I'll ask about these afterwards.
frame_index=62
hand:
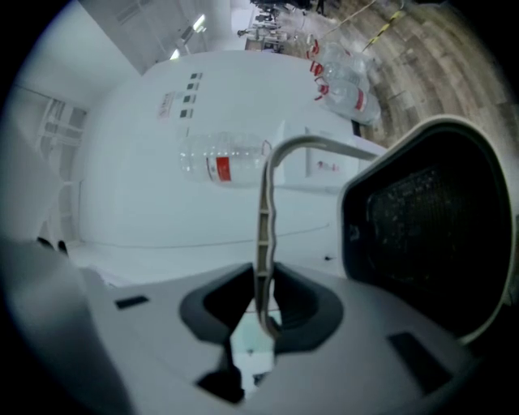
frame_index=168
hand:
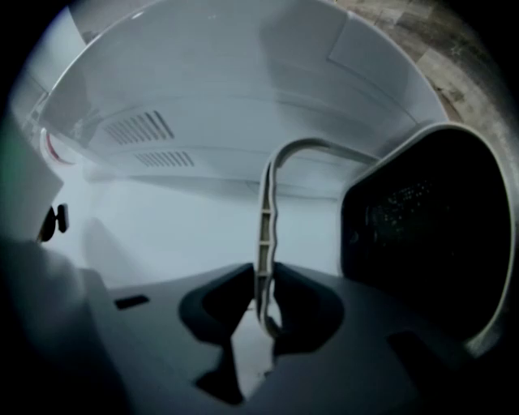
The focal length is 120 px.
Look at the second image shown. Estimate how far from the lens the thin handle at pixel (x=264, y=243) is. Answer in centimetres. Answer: Approx. 9.8 centimetres
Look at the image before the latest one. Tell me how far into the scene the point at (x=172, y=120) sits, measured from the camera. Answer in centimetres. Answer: Approx. 66.4 centimetres
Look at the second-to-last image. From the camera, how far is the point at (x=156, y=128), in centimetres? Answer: Approx. 65.5 centimetres
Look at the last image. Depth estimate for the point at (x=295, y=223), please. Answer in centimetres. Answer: Approx. 25.5 centimetres
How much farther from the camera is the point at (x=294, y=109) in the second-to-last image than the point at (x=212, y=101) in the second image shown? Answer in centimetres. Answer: 64.4 centimetres
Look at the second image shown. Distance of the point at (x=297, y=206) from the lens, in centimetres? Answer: Approx. 25.9 centimetres
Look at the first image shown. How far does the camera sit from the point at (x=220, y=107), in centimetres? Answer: Approx. 69.0 centimetres
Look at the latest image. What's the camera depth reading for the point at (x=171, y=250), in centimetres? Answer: Approx. 23.0 centimetres
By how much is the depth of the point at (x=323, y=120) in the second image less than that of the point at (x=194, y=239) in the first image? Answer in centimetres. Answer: 67.3 centimetres
